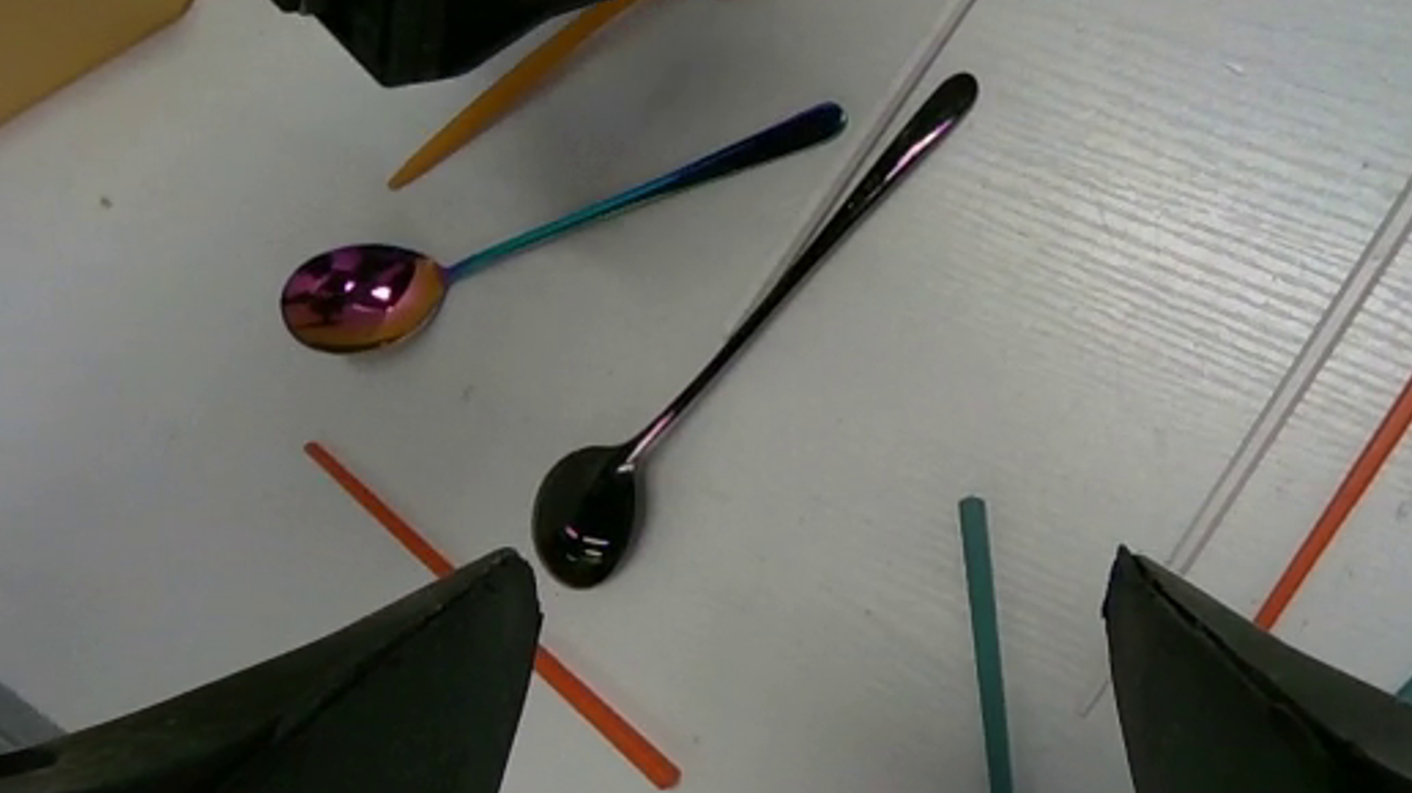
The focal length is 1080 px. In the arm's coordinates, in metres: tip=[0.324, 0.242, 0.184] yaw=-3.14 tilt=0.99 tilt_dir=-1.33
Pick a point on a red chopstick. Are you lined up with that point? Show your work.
Red chopstick: pixel (655, 775)
Spot straight below the gripper: (1039, 550)
Offset right in the image ≈ -0.123 m
Offset up in the image ≈ -0.074 m
Image right, in the arm's axes = (cos(yaw), sin(yaw)) = (cos(-3.14), sin(-3.14)) = (-1.000, -0.002)
Image up, in the arm's axes = (-sin(yaw), cos(yaw)) = (0.002, -1.000)
Move = offset right × image right + offset up × image up = -0.123 × (-1.000, -0.002) + (-0.074) × (0.002, -1.000) = (0.123, 0.074) m
Target = tip + move = (0.324, 0.242) + (0.123, 0.074) = (0.447, 0.316) m
Length of the move = √(0.123² + 0.074²) = 0.144 m
Lined up (within 0.02 m)? 0.144 ≥ 0.02, so no
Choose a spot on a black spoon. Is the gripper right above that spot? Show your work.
Black spoon: pixel (586, 496)
Spot straight below the gripper: (1039, 550)
Offset right in the image ≈ -0.144 m
Offset up in the image ≈ 0.015 m
Image right, in the arm's axes = (cos(yaw), sin(yaw)) = (cos(-3.14), sin(-3.14)) = (-1.000, -0.002)
Image up, in the arm's axes = (-sin(yaw), cos(yaw)) = (0.002, -1.000)
Move = offset right × image right + offset up × image up = -0.144 × (-1.000, -0.002) + 0.015 × (0.002, -1.000) = (0.144, -0.015) m
Target = tip + move = (0.324, 0.242) + (0.144, -0.015) = (0.468, 0.227) m
Length of the move = √(0.144² + (-0.015)²) = 0.145 m
Lined up (within 0.02 m)? 0.145 ≥ 0.02, so no
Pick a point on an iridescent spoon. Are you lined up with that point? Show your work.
Iridescent spoon: pixel (362, 296)
Spot straight below the gripper: (1039, 550)
Offset right in the image ≈ -0.228 m
Offset up in the image ≈ 0.082 m
Image right, in the arm's axes = (cos(yaw), sin(yaw)) = (cos(-3.14), sin(-3.14)) = (-1.000, -0.002)
Image up, in the arm's axes = (-sin(yaw), cos(yaw)) = (0.002, -1.000)
Move = offset right × image right + offset up × image up = -0.228 × (-1.000, -0.002) + 0.082 × (0.002, -1.000) = (0.228, -0.082) m
Target = tip + move = (0.324, 0.242) + (0.228, -0.082) = (0.552, 0.160) m
Length of the move = √(0.228² + (-0.082)²) = 0.242 m
Lined up (within 0.02 m)? 0.242 ≥ 0.02, so no
